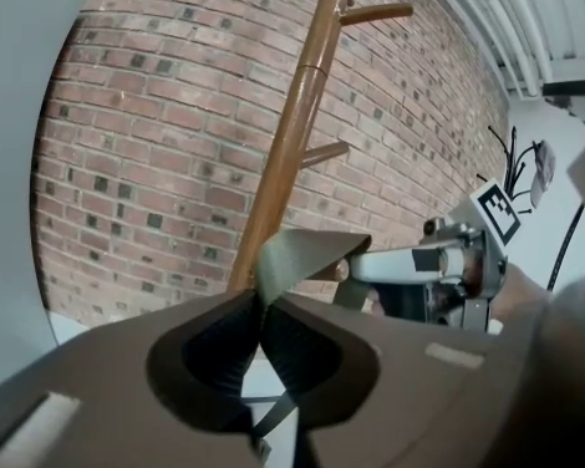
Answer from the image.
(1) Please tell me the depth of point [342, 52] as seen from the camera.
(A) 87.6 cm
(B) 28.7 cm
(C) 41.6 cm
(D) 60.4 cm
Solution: C
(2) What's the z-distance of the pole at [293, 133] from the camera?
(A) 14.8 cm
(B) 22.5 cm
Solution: A
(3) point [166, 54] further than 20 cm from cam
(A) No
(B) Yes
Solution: B
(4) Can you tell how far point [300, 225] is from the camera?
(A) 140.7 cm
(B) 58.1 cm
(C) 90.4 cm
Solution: B
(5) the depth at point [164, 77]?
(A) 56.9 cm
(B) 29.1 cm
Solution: B
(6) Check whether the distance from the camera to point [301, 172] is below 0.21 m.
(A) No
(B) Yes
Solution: A
